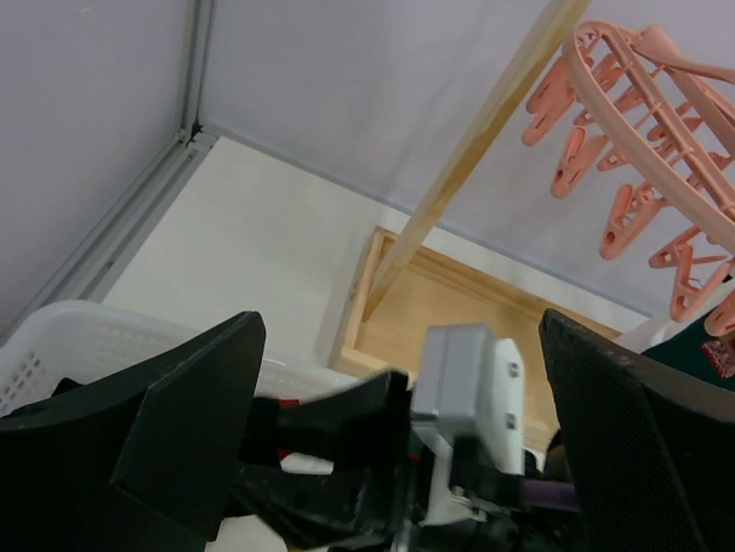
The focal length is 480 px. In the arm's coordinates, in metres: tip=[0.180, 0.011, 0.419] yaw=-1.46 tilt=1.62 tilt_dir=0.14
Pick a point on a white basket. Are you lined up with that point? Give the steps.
White basket: at (79, 340)
Spot straight below the gripper: (310, 438)
Offset right in the image ≈ -0.171 m
Offset up in the image ≈ 0.146 m
Image right, in the arm's axes = (cos(yaw), sin(yaw)) = (cos(-1.46), sin(-1.46)) = (0.111, -0.994)
Image up, in the arm's axes = (-sin(yaw), cos(yaw)) = (0.994, 0.111)
Move = offset right · image right + offset up · image up = -0.171 · (0.111, -0.994) + 0.146 · (0.994, 0.111) = (0.126, 0.186) m
Goal = tip + move = (0.180, 0.011) + (0.126, 0.186) = (0.306, 0.197) m
Distance to move = √(0.126² + 0.186²) = 0.225 m
Lined up (within 0.02 m)? 0.225 ≥ 0.02, so no
